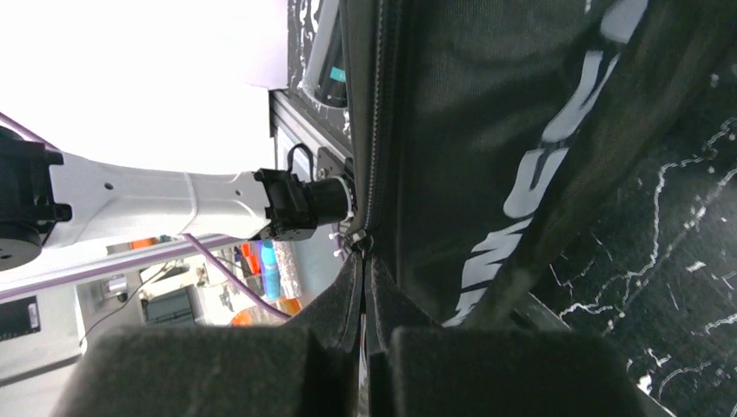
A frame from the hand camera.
distance from camera to pixel column 40, row 201 (inches): 10.3
pixel column 568, row 341 depth estimate (inches): 1.3
pixel column 626, row 220 observed depth (inches): 8.8
more distant: pixel column 690, row 33 or pixel column 700, row 327: pixel column 700, row 327
distance camera to pixel column 329, row 242 (inches): 25.0
pixel column 568, row 341 to pixel column 141, row 56 dist (inches): 27.4
3D dist pixel column 626, row 220 to pixel column 690, row 33 (inches): 4.0
pixel column 141, row 56 depth estimate (inches): 22.4
